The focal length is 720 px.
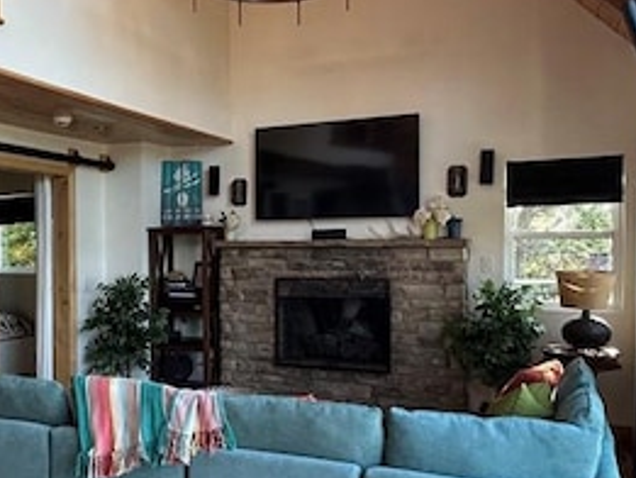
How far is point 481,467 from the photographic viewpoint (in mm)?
2270

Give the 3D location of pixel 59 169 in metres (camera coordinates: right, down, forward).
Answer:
(-2.18, -0.58, 5.84)

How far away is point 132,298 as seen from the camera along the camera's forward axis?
20.1 feet

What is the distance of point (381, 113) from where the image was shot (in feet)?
20.5

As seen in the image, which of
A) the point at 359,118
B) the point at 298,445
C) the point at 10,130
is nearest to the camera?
the point at 298,445

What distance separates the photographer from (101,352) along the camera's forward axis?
5.96 m

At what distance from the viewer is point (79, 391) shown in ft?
8.65

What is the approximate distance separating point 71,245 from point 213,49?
210 cm

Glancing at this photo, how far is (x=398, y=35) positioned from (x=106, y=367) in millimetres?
3747

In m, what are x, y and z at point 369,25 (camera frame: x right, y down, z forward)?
(0.40, -1.80, 6.32)

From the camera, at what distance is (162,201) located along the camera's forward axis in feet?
21.7

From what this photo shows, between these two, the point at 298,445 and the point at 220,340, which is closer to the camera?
the point at 298,445

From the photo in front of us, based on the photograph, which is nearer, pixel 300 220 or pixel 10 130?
pixel 10 130

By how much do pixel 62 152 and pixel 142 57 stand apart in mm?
1253

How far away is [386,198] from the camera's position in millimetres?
6150

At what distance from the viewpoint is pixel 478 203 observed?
233 inches

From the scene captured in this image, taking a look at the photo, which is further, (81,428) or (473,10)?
(473,10)

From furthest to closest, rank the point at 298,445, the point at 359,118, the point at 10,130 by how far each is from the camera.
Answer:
1. the point at 359,118
2. the point at 10,130
3. the point at 298,445

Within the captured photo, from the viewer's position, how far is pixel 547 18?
582 cm

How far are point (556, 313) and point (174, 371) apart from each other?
3237mm

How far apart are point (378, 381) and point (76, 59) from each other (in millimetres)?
3437

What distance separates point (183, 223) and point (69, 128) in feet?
4.83

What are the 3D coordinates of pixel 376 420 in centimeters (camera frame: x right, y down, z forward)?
(18, 61, 242)
